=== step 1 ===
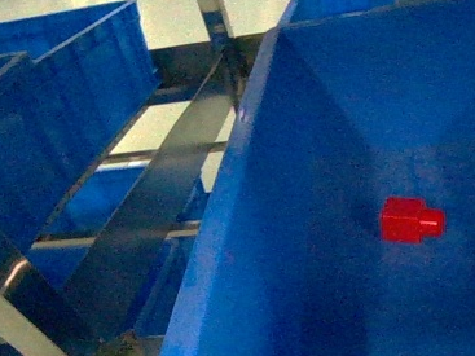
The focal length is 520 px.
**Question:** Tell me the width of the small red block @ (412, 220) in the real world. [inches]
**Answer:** 2.4 in

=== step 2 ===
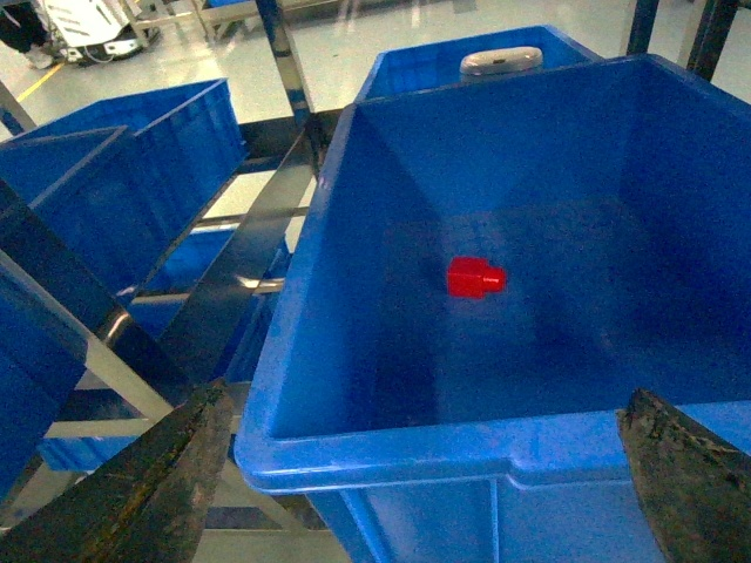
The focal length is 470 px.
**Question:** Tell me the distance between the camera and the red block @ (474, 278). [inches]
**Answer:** 19.6 in

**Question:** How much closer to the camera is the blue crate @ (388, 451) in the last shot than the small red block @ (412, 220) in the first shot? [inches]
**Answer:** 12.3 in

